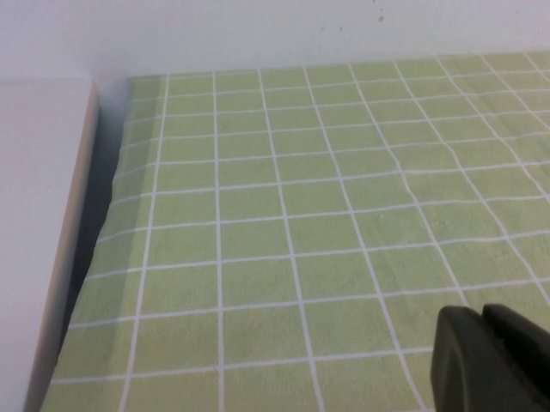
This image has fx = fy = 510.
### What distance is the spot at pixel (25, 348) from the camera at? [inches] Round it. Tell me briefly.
From where the picture was taken, the spot at pixel (25, 348) is about 12 inches away.

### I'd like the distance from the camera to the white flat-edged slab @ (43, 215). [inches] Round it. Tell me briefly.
The distance between the lens and the white flat-edged slab @ (43, 215) is 15 inches.

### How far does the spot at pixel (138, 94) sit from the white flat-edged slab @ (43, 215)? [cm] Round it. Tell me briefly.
Between the white flat-edged slab @ (43, 215) and the spot at pixel (138, 94), the distance is 20 centimeters.

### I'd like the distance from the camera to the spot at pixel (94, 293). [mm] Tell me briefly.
Seen from the camera, the spot at pixel (94, 293) lies at a depth of 326 millimeters.

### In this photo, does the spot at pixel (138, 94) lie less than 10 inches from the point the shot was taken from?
Nope.

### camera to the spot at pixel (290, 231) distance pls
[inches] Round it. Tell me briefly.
In this image, the depth of the spot at pixel (290, 231) is roughly 14 inches.

